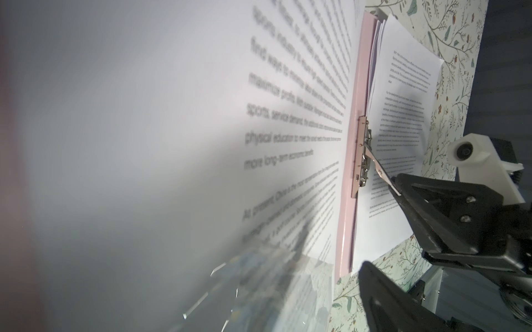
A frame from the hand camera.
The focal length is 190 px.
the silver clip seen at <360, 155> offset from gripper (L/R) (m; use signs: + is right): 0.119
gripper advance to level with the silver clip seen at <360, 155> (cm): 14.8
